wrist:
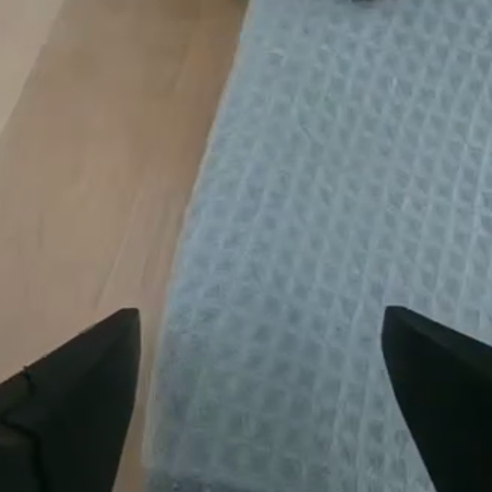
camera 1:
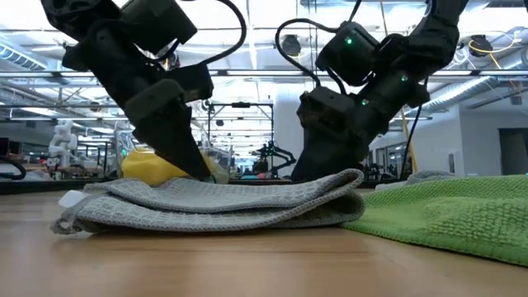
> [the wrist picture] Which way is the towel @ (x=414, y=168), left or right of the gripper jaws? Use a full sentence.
Aligning the TCP with the towel @ (x=414, y=168) requires a shift to the right.
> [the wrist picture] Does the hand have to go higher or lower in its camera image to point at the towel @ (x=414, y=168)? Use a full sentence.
For pointing at the towel @ (x=414, y=168), the required shift in the wrist image is up.
